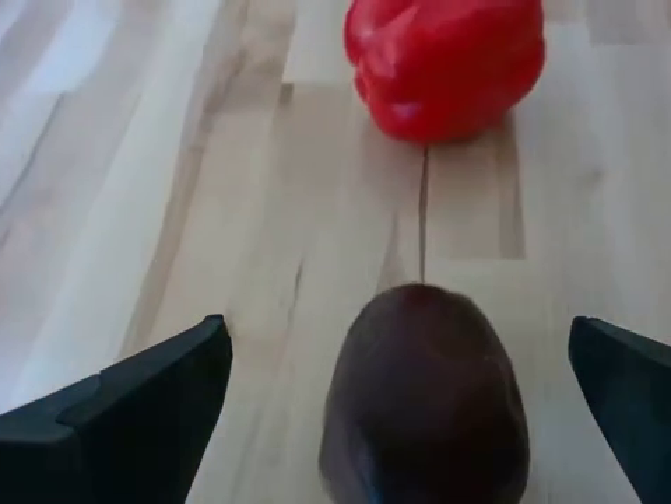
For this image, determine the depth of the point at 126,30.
Depth: 323 millimeters.
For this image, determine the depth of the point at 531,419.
Depth: 161 millimeters.
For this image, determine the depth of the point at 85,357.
Depth: 207 millimeters.
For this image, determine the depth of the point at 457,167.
Depth: 220 millimeters.
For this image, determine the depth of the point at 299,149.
Depth: 243 millimeters.
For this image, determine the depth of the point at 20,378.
Depth: 208 millimeters.
